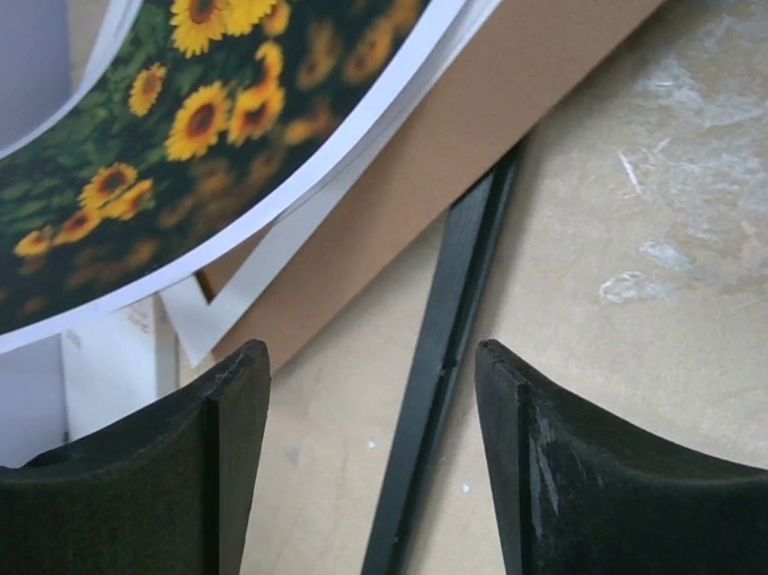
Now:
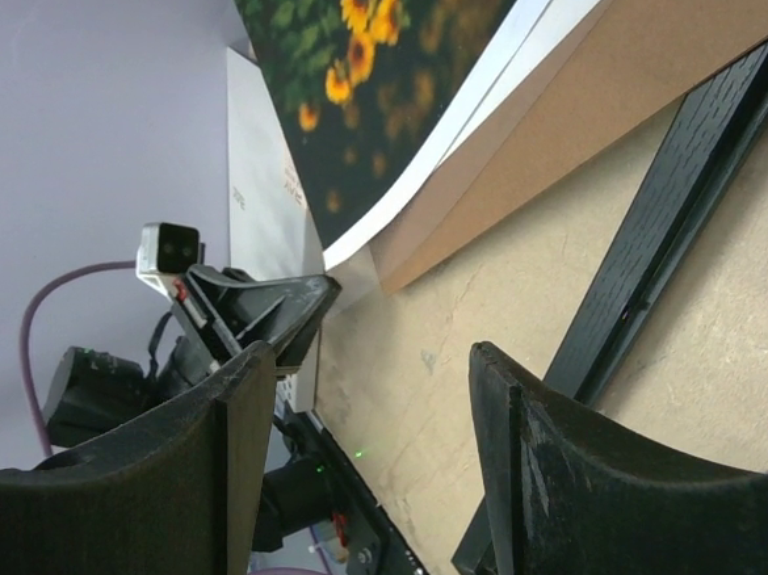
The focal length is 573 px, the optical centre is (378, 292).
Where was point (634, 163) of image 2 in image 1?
[427, 260]
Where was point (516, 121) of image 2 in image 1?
[336, 239]
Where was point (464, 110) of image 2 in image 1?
[293, 234]
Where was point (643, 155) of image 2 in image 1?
[432, 254]
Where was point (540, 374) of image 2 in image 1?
[390, 441]
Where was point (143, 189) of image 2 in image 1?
out of view
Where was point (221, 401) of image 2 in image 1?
on the gripper
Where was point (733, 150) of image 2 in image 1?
[486, 243]
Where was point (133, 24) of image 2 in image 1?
out of view
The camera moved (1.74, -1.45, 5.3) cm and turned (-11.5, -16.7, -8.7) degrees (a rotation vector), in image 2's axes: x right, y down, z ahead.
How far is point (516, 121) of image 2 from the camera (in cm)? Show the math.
Same point in image 1: (336, 239)
Lens distortion: small
Without the rotation = (336, 239) rotated by (11.5, 16.7, 8.7) degrees = (525, 123)
Parallax in x = 525 - 516 = 9 px, too small to triangulate
Estimated depth ≈ 25.2 cm
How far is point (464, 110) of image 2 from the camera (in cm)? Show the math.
Same point in image 1: (293, 234)
Lens distortion: small
Without the rotation = (293, 234) rotated by (11.5, 16.7, 8.7) degrees = (480, 113)
Parallax in x = 480 - 464 = 16 px
Pixels from centre = 480 - 378 = 102 px
Depth = (focal length × move right - pixels from centre × move ahead) / parallax = (573 × 1.74 - 102 × 5.3) / 16 = (997.02 - 540.6) / 16 = 456.42 / 16 = 28.5 cm
